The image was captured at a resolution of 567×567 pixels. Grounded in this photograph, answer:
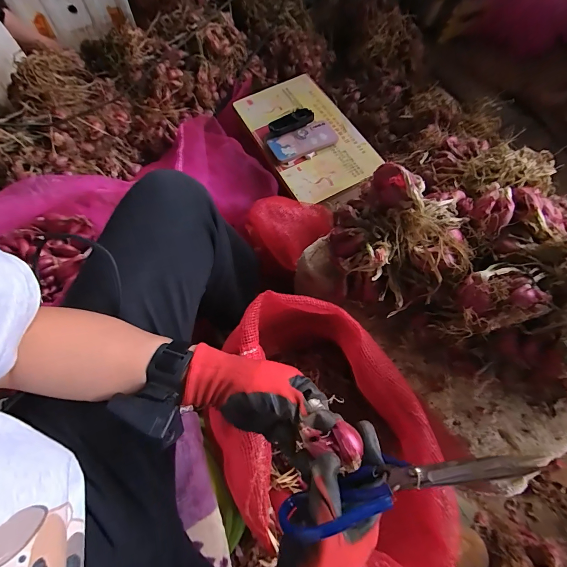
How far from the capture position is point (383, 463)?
29.0 centimetres

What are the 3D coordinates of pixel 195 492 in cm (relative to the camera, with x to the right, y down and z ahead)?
(-11.4, 27.0, 41.5)

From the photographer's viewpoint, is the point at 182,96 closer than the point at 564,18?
Yes

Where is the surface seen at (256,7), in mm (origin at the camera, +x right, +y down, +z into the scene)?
(-84, -836, 979)

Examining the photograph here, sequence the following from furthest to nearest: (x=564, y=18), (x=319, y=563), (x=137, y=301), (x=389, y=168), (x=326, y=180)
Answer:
(x=564, y=18) → (x=326, y=180) → (x=389, y=168) → (x=137, y=301) → (x=319, y=563)

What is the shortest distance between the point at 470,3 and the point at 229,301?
4.851 feet

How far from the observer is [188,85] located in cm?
86.3

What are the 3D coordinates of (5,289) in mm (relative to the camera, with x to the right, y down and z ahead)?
(-224, 5, 256)

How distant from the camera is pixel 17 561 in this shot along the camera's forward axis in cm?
18.3

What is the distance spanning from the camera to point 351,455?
10.86 inches

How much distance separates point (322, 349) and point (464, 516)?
45.6cm

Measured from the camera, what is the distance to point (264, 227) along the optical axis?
0.66 m

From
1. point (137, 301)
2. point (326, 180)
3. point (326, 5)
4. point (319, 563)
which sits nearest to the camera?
point (319, 563)

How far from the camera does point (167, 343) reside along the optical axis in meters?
0.33

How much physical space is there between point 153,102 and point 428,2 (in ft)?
3.58

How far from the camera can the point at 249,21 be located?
0.99 metres

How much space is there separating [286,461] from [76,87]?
1.00 metres

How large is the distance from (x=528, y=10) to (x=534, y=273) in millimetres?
1481

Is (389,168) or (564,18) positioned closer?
(389,168)

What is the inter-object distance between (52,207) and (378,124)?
836 mm

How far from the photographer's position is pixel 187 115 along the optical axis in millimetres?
890

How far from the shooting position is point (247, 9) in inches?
38.38

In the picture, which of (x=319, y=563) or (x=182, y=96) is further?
(x=182, y=96)
